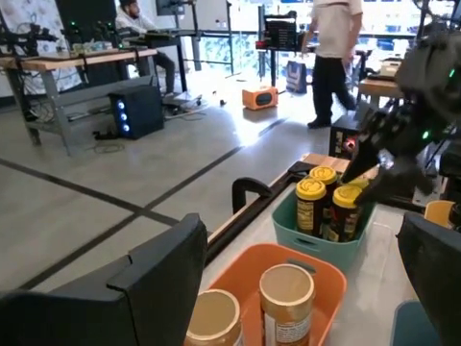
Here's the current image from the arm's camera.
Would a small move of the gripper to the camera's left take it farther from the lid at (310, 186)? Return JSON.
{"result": "yes"}
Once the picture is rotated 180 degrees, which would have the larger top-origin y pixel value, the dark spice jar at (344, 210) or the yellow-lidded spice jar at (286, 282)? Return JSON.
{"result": "the dark spice jar"}
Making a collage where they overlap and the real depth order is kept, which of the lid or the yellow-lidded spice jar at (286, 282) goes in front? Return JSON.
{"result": "the yellow-lidded spice jar"}
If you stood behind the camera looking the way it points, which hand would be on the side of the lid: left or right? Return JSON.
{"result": "right"}
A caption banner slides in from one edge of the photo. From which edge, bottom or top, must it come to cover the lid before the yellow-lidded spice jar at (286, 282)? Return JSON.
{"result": "top"}
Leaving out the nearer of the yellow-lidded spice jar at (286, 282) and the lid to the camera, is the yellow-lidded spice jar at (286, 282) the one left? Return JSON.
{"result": "no"}
